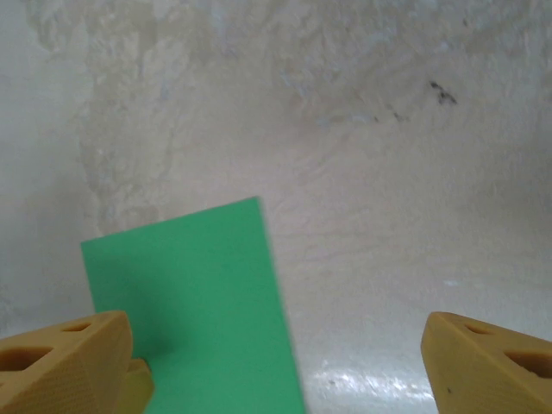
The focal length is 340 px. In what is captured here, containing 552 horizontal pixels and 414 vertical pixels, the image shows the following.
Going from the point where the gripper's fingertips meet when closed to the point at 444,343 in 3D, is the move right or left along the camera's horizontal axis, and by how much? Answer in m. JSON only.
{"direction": "right", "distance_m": 0.041}

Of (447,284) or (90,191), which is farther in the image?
(90,191)

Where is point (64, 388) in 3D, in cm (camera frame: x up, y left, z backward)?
(-3.7, 4.2, -6.7)

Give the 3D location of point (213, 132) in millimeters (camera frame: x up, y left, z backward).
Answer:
(41, 34, -190)

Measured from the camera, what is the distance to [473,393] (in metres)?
0.071

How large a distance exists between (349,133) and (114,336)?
0.115m

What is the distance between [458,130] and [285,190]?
7.9cm

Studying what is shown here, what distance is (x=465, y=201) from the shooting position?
126 mm

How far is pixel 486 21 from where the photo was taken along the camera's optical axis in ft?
0.379

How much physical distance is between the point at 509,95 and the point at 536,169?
27 mm

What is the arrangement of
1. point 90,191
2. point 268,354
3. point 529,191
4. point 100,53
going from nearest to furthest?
point 529,191, point 268,354, point 100,53, point 90,191

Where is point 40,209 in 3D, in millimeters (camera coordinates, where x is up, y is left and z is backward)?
(-4, 223, -322)

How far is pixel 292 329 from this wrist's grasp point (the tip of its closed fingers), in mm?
89

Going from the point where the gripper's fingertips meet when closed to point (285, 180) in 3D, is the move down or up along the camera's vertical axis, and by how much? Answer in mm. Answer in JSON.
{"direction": "up", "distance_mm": 46}

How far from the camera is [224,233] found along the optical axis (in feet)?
0.638

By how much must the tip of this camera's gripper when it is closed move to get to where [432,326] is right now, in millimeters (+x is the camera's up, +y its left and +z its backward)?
(2, -41, 5)

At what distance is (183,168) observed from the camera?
0.207 meters

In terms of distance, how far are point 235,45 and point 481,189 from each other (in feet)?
0.437

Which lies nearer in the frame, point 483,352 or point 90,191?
point 483,352

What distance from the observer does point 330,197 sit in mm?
156

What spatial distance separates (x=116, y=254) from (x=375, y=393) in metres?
0.204

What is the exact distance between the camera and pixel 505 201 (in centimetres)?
11.9

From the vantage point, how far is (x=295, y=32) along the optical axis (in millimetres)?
155

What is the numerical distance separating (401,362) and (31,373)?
136 millimetres

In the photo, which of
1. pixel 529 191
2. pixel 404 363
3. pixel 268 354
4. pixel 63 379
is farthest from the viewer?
pixel 268 354

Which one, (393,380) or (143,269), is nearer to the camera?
(393,380)

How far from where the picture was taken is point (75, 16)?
0.251 meters
